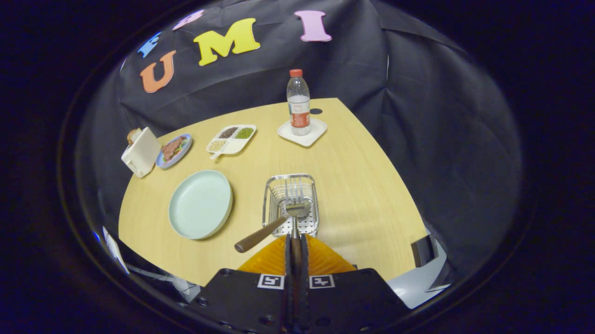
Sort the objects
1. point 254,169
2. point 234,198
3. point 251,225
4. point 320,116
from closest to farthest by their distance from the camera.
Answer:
point 251,225
point 234,198
point 254,169
point 320,116

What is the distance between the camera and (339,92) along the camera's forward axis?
735mm

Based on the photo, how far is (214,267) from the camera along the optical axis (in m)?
0.20

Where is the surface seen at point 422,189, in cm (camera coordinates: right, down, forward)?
(73.5, 13.0, 67.8)

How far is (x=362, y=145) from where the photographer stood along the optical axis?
40.9 cm

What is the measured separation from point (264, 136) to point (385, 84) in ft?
2.67

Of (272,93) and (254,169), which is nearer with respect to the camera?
(254,169)

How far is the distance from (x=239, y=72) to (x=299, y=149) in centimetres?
61.6

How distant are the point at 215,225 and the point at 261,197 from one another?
0.13 metres

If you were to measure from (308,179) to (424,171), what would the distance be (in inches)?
29.34

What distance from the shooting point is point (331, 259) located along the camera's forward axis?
0.289 feet

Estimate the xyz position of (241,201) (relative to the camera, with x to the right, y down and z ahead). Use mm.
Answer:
(-136, 79, 318)

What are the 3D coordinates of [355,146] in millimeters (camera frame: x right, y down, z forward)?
(154, -81, 405)

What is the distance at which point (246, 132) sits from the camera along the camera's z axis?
47.8cm

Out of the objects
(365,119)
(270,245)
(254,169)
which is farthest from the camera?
(365,119)

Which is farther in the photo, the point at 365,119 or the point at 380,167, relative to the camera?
the point at 365,119

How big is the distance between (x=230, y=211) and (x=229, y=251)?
0.347ft

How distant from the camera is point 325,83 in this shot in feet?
2.28

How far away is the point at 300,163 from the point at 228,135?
0.30 metres

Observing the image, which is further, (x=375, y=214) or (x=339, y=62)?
(x=339, y=62)

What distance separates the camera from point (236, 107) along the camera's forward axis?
28.33 inches

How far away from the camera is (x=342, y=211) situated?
0.932 ft

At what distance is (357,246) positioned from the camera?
0.23m
